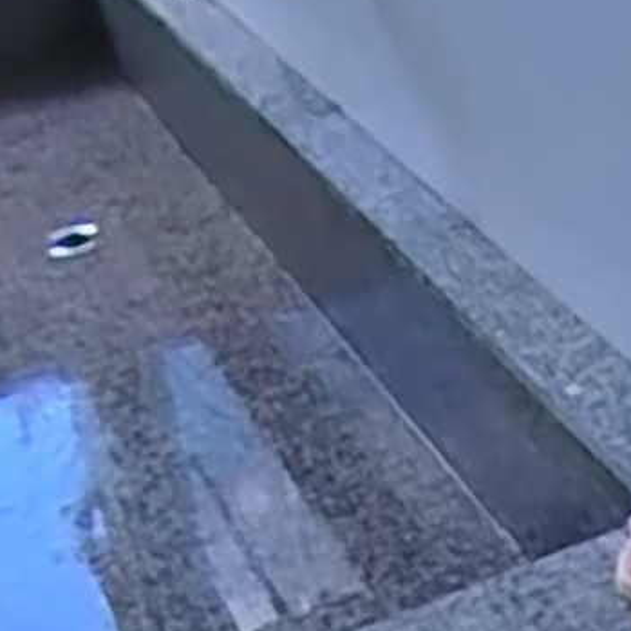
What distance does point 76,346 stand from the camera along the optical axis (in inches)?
48.89

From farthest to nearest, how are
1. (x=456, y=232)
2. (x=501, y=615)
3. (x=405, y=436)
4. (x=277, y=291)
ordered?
(x=277, y=291) > (x=405, y=436) > (x=456, y=232) > (x=501, y=615)

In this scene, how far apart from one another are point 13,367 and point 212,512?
11.35 inches

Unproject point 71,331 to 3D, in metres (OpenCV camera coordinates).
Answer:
(-0.216, 0.015, 1.258)

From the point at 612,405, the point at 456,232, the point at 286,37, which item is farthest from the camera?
the point at 286,37

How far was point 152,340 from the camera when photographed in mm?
1222

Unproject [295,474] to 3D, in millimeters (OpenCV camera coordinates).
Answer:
(-15, 117, 1035)

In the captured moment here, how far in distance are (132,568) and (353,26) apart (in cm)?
41.0

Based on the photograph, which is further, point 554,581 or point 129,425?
point 129,425

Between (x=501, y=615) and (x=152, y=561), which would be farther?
(x=152, y=561)

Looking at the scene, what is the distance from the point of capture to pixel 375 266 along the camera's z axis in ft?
3.383

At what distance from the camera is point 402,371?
1.091 meters

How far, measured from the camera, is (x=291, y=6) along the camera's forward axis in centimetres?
95.7

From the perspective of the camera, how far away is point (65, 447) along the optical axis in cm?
109.6

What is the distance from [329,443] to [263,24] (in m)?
0.316

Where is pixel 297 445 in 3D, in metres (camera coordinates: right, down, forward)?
(-0.014, 0.099, 1.071)

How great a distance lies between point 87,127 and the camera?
1.584 m

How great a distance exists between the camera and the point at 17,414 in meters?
1.163

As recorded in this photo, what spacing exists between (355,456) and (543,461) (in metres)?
0.224

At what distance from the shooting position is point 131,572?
3.213 feet

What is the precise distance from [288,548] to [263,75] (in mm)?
371

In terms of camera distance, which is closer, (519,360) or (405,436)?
(519,360)

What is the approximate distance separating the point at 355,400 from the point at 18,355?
0.325 m
